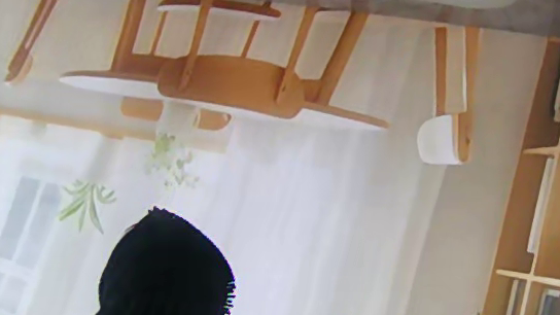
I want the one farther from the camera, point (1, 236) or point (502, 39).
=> Point (1, 236) is further.
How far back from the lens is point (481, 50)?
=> About 52.3 cm from the camera.
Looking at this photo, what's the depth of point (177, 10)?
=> About 69.1 cm.
